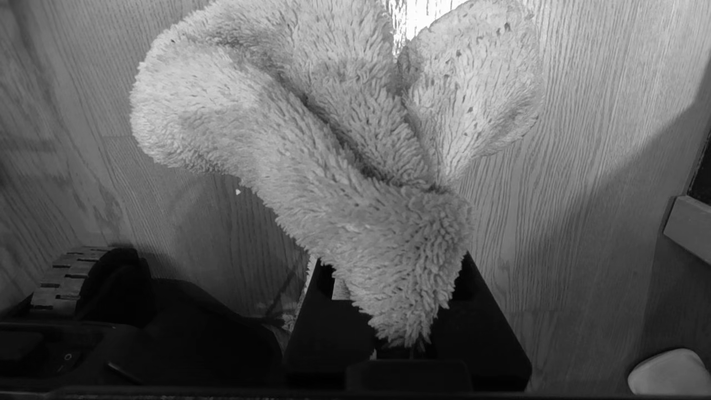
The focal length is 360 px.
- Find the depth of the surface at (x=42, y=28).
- 387 mm.
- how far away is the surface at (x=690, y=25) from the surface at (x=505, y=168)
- 230 mm.
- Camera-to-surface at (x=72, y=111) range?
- 427 mm.
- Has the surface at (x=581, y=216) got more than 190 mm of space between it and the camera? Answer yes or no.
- Yes.
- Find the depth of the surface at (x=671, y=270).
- 509 mm.
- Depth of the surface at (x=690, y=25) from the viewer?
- 371 mm.
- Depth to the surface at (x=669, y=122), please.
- 416 mm.
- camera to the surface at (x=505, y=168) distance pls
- 443 mm.
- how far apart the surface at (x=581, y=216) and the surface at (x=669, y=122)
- 143 mm.
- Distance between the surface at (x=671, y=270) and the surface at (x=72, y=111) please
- 825 mm.
